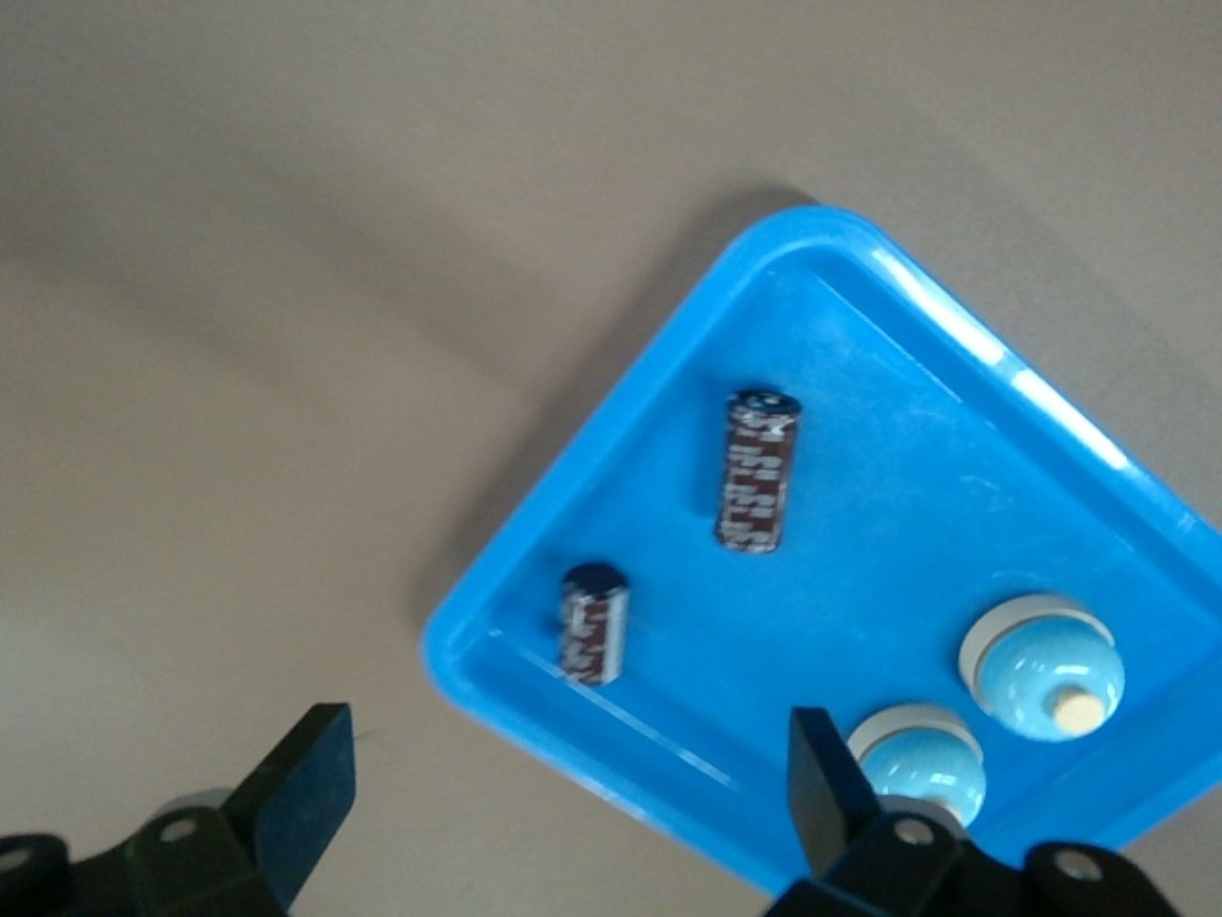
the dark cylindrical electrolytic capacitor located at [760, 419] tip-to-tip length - 6.4 centimetres
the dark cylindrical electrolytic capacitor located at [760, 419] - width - 2.4 centimetres
